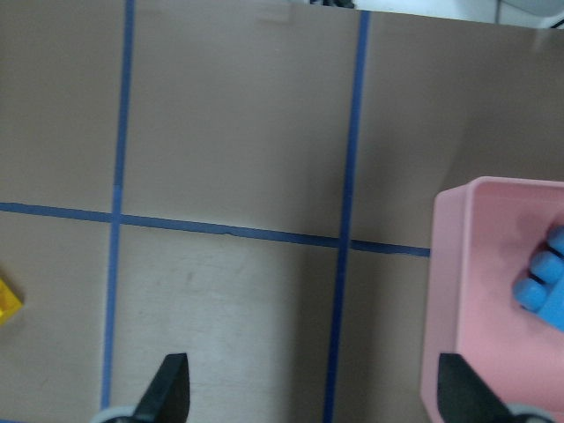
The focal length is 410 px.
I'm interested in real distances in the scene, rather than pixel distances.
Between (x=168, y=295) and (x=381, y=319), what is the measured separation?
0.23 meters

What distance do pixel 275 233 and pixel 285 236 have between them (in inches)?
0.47

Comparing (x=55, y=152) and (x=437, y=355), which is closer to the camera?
(x=437, y=355)

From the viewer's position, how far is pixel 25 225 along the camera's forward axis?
43.9 cm

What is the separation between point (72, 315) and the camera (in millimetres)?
442

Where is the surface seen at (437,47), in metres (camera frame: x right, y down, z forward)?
(0.157, -0.171, 0.420)

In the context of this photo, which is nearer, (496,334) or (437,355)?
(437,355)

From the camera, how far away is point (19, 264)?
0.44 meters

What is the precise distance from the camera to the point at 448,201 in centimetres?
38.6

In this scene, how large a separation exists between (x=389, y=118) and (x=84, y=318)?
39.0 cm

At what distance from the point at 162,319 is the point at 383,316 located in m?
0.24

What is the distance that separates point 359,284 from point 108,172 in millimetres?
292

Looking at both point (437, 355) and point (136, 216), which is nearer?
point (437, 355)

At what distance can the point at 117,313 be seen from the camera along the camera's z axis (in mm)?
441

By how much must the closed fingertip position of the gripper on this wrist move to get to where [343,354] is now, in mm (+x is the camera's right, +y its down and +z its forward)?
(50, 94, 276)

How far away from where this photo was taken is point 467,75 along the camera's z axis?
1.378 ft

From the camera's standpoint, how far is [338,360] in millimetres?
437

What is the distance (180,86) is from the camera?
1.410ft

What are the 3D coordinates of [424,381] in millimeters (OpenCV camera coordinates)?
(148, 177, 431)

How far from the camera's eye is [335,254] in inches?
17.01

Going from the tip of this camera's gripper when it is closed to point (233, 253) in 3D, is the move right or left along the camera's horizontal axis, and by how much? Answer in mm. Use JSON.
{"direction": "left", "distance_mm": 67}

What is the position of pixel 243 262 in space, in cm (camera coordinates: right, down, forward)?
(-4.3, 5.2, 43.5)

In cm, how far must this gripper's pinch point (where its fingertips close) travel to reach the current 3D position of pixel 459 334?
23.2

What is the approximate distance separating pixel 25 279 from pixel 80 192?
0.11m

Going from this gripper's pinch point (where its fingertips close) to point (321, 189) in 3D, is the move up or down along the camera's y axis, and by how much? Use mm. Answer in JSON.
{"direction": "up", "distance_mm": 83}
